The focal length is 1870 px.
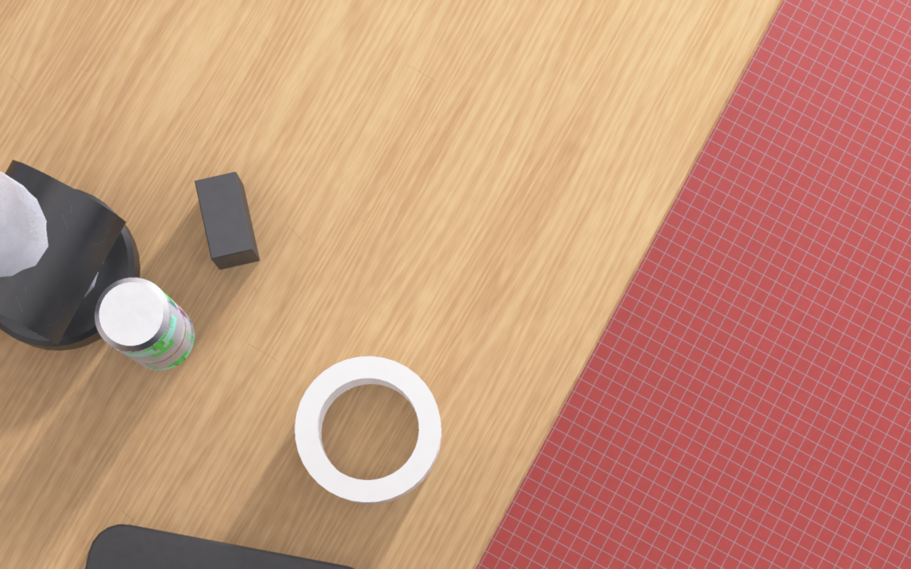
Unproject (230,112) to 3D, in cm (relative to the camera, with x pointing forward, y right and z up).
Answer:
(147.3, -17.7, 13.5)

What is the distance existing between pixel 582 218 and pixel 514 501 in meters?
0.697

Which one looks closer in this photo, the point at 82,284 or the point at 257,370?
the point at 82,284

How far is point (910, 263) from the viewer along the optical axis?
6.990ft

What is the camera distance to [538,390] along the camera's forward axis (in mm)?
1440

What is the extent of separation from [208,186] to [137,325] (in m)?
0.146

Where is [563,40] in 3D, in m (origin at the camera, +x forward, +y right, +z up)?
(1.481, 0.085, 0.193)

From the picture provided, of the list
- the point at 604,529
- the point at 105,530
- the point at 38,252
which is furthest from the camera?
the point at 604,529

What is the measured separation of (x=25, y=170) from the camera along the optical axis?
1.333 metres

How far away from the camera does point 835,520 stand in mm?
2088

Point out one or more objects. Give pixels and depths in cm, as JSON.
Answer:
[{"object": "can", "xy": [144, 323], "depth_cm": 131.3}]

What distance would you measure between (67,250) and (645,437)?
0.937 meters

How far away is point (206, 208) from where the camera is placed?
1409 millimetres

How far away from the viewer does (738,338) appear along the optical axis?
211.8 centimetres

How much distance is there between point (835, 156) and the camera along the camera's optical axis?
7.052 ft

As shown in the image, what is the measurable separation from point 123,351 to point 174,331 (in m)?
0.048

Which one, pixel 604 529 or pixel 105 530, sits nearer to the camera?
pixel 105 530

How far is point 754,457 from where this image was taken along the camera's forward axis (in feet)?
6.885
